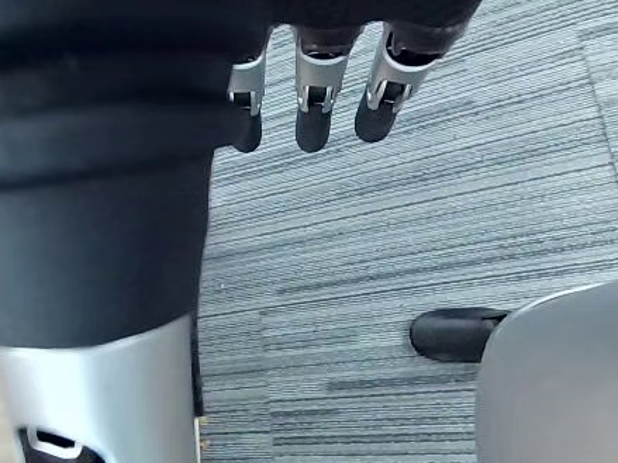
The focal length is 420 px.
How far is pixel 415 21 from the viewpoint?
9.0 centimetres

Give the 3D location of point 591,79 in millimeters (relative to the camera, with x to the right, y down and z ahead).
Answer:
(353, -191, 597)

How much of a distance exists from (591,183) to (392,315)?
28.7 cm

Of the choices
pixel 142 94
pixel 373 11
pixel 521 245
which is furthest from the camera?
pixel 521 245

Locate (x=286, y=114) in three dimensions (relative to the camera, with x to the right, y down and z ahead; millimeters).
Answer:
(-39, -192, 706)

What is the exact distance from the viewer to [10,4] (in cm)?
3.7

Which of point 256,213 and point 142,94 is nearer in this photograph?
point 142,94

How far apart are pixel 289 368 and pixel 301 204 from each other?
0.808ft

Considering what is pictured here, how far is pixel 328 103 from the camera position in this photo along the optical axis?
167 mm

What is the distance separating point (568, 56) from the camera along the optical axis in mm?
609

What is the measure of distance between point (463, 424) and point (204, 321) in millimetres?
385

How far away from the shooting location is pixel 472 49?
645mm

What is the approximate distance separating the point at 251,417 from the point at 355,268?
26.7 cm

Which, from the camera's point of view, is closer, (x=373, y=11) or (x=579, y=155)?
(x=373, y=11)

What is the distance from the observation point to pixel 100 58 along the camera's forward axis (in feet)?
0.137

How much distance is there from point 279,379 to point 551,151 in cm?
47.0

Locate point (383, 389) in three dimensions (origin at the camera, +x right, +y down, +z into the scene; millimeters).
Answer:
(97, 210, 573)

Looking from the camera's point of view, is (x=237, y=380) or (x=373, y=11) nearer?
(x=373, y=11)

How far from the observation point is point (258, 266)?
0.658 meters

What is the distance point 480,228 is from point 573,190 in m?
0.112

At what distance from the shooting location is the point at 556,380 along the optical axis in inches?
7.97

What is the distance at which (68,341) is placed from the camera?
45 millimetres

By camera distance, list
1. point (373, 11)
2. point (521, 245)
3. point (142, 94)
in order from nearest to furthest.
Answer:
point (142, 94) → point (373, 11) → point (521, 245)
